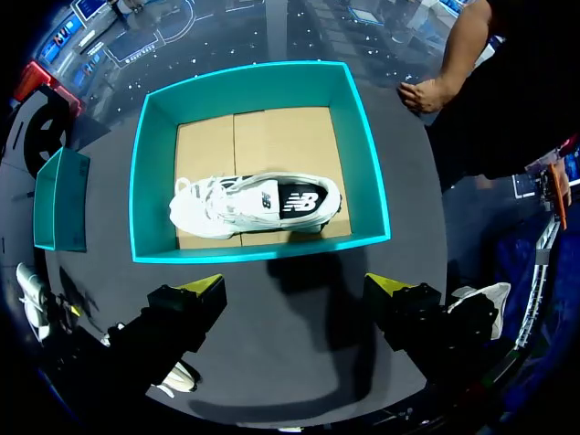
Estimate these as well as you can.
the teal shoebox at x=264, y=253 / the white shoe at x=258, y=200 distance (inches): 2.9
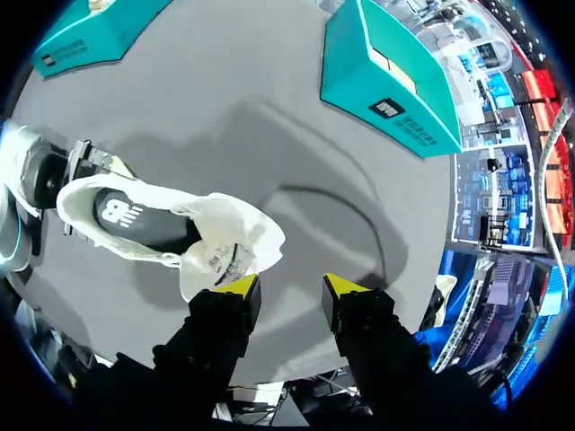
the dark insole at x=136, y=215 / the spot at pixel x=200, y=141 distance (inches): 5.4
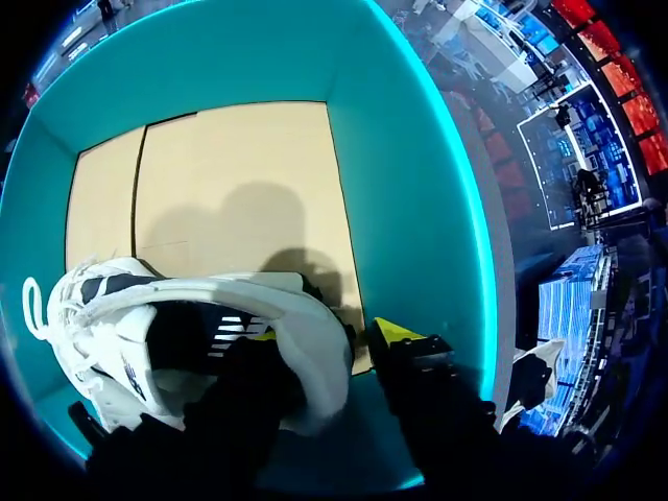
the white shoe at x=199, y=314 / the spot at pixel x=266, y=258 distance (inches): 3.0
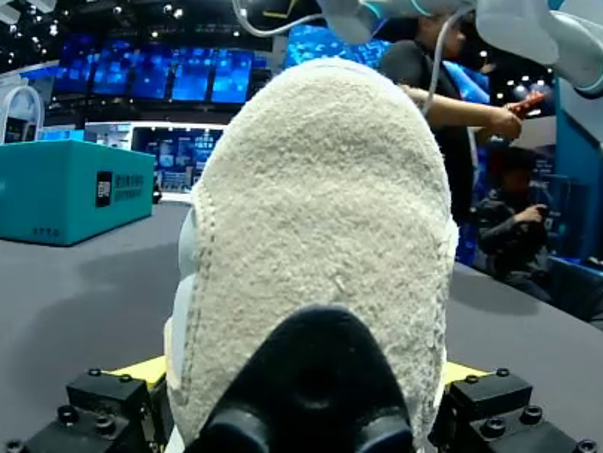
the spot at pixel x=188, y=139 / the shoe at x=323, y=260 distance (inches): 228.3
